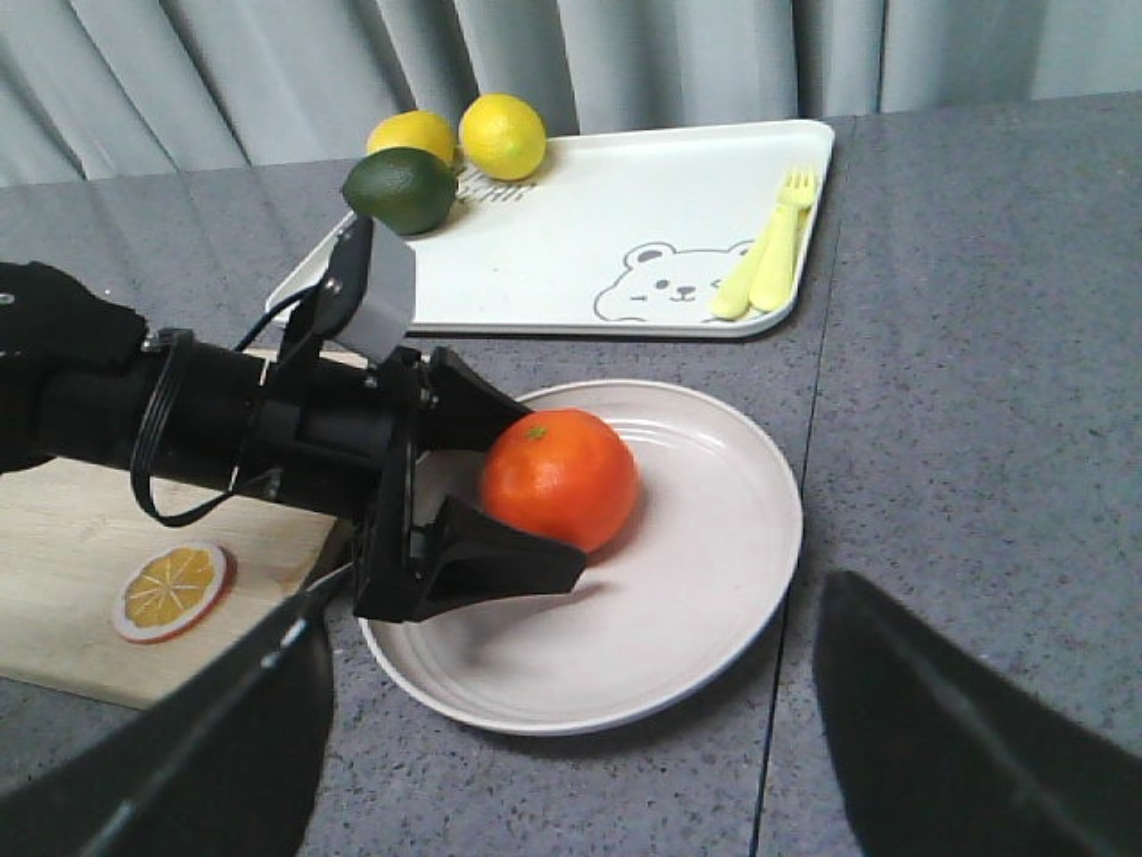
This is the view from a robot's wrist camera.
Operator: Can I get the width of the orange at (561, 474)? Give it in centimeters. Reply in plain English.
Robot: Something like 6.8 cm.
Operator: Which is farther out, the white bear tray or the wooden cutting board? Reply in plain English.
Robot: The white bear tray sits farther back.
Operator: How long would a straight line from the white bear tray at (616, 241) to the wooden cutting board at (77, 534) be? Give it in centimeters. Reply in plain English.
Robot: About 37.5 cm, straight-line.
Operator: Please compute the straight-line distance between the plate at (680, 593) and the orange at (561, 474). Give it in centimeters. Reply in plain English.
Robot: roughly 7.1 cm
